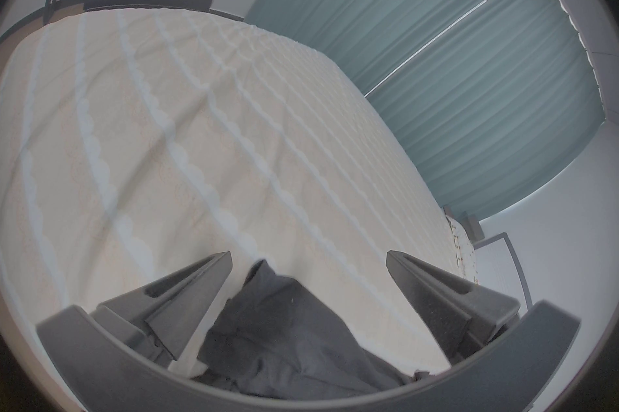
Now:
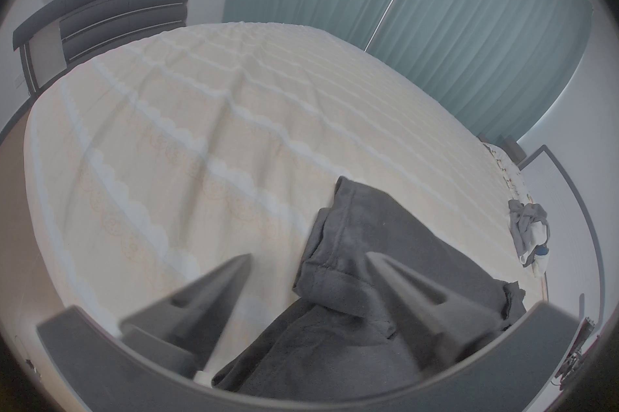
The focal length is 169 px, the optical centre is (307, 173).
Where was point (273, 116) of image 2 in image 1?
[213, 168]
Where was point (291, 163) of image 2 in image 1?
[207, 239]
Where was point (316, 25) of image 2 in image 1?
[332, 53]
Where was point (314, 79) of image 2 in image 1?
[290, 123]
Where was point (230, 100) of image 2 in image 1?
[173, 133]
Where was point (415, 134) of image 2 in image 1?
[376, 210]
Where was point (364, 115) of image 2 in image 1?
[327, 182]
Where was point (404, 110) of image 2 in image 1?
[376, 178]
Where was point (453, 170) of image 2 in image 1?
hidden
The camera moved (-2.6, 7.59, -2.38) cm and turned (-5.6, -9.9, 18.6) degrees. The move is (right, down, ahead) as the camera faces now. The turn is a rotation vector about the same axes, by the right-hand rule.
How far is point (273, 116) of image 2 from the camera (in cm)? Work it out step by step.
Same point in image 1: (213, 168)
Lens distortion: too large to triangulate
Depth by eye ≈ 20.2 cm
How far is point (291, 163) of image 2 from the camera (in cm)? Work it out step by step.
Same point in image 1: (207, 239)
Lens distortion: too large to triangulate
Depth by eye ≈ 17.1 cm
